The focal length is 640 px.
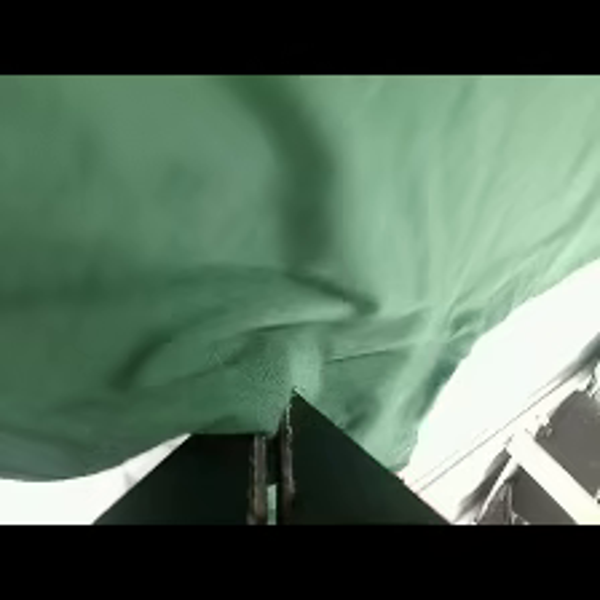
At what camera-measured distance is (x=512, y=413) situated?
0.548m

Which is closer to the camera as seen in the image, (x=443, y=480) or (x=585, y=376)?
(x=443, y=480)

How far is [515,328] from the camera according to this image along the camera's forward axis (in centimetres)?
41.9

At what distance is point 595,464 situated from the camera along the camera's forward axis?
0.571 meters

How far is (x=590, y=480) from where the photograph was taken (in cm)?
55.8

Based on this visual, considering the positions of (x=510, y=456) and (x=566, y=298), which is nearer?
(x=566, y=298)

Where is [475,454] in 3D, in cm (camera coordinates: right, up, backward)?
(15.8, -11.6, -51.8)

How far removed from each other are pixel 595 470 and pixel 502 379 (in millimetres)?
180

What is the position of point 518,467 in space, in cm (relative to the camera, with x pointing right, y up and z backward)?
(21.9, -14.4, -59.0)

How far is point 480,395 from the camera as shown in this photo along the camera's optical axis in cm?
44.6

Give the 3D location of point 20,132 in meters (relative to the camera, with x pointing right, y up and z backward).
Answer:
(-0.047, 0.032, -0.115)

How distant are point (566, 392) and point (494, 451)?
12.6cm

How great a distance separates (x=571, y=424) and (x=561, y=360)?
0.067 m

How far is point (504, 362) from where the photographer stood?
44.6cm

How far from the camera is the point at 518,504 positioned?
0.607 m

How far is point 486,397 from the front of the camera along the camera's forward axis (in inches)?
18.11

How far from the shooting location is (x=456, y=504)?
57.6 cm

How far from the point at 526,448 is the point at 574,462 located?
4.9 cm

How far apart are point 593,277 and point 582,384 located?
0.193m

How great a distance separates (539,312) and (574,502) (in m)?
0.185
